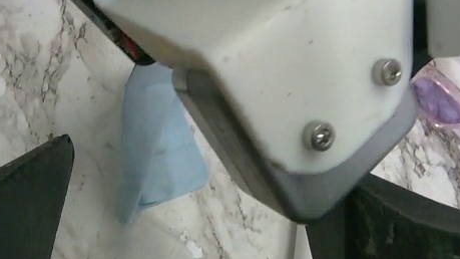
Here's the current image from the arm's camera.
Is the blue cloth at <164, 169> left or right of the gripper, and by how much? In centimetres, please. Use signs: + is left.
1.4
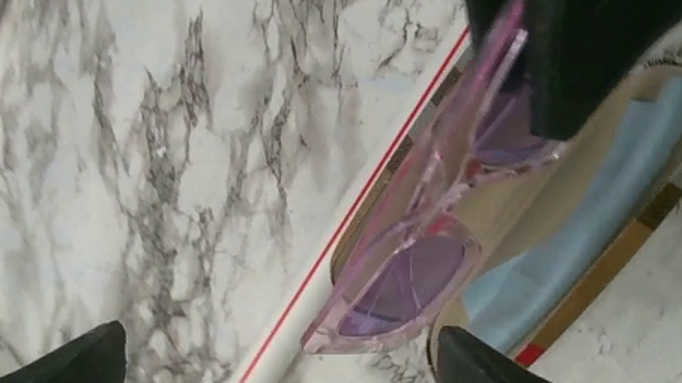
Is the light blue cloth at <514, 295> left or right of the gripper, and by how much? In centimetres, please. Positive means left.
-9.5
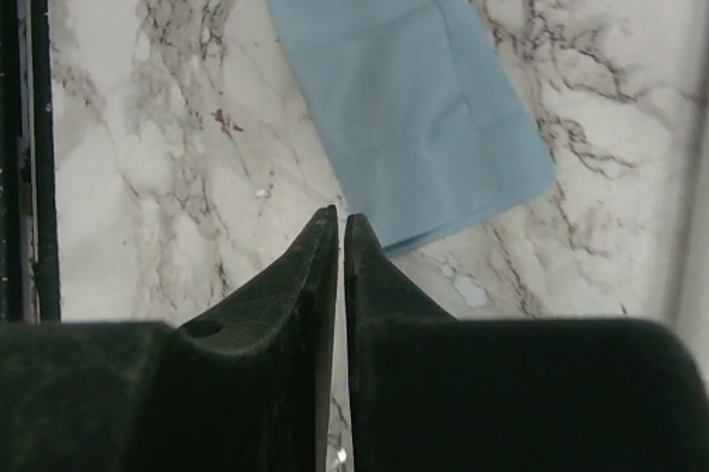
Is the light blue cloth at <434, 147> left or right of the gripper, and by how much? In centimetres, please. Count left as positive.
-3.2
